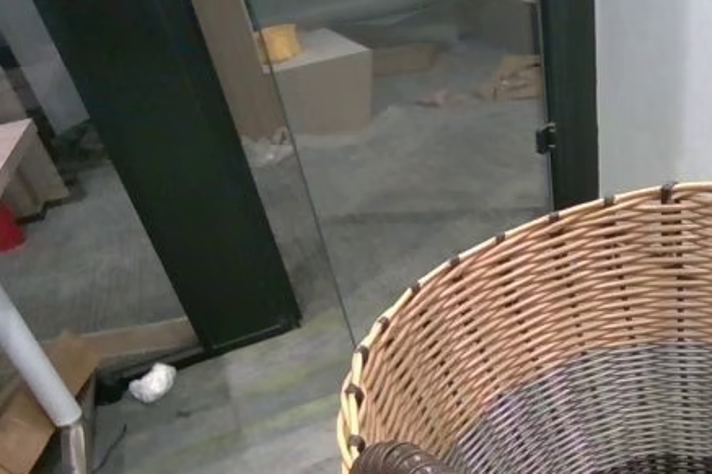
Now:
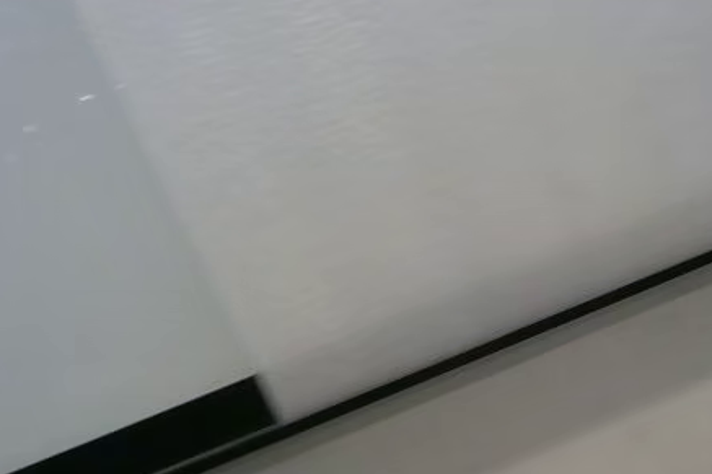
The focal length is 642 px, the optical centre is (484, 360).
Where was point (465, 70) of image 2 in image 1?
out of view
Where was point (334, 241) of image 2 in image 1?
out of view
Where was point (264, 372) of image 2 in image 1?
out of view
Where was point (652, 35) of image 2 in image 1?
out of view
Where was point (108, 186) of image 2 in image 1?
out of view
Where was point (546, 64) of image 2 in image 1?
out of view
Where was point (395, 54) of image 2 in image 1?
out of view
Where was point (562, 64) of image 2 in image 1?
out of view
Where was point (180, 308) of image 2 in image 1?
out of view
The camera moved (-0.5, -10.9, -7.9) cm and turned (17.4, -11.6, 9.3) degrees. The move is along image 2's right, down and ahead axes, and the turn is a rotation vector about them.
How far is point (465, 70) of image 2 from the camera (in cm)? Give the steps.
In image 1: out of view, so can't triangulate
Estimated depth ≈ 49.4 cm
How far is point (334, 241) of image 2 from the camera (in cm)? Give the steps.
In image 1: out of view, so can't triangulate
Estimated depth ≈ 49.5 cm
